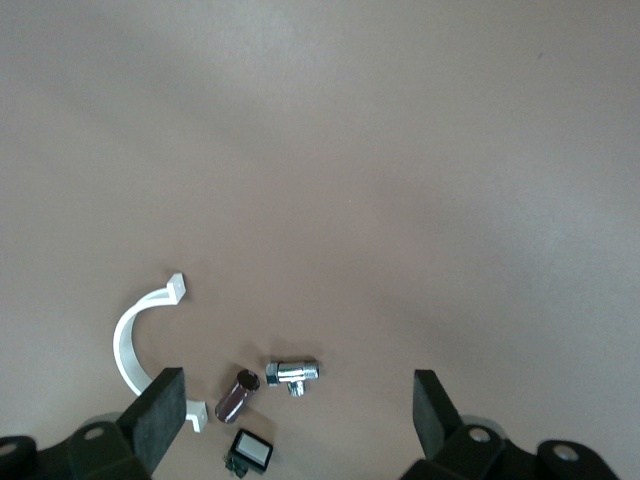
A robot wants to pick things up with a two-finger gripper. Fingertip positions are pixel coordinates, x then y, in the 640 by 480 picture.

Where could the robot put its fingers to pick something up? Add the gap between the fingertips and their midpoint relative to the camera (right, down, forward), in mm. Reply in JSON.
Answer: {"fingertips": [[119, 309], [143, 322]], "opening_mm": 31, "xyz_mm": [-222, 83, 445]}

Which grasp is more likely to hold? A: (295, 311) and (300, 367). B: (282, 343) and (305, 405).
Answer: B

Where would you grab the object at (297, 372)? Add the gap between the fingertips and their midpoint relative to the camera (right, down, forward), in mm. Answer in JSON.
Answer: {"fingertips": [[281, 347], [301, 402]], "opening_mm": 77, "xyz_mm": [-36, 151, 446]}

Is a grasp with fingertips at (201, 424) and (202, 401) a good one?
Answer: Yes

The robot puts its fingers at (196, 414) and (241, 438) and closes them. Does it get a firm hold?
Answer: No

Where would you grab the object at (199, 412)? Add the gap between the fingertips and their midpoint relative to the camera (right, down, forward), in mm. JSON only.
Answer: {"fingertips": [[191, 415], [213, 409]], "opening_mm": 32, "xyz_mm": [-150, 208, 478]}

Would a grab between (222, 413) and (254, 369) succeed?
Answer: Yes

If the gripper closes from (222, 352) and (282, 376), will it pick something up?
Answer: No

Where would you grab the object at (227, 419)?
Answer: [[221, 381], [255, 402]]

